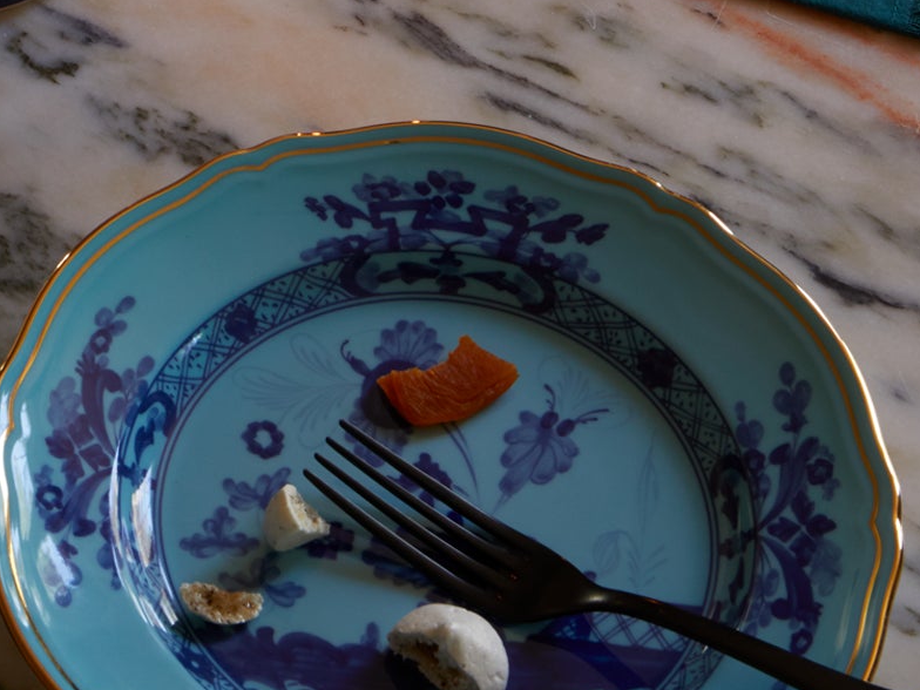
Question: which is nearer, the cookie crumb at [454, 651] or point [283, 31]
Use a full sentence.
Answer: Measured from the camera, the closer of the cookie crumb at [454, 651] and point [283, 31] is the cookie crumb at [454, 651].

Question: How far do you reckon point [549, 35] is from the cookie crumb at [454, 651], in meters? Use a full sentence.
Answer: The segment joining point [549, 35] and the cookie crumb at [454, 651] has a length of 0.21 metres.

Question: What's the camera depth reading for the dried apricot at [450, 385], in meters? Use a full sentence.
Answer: From the viewpoint of this photo, the dried apricot at [450, 385] is 0.69 metres away.

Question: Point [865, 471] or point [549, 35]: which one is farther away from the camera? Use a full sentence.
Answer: Checking point [865, 471] against point [549, 35], the farther from the camera turns out to be point [549, 35].

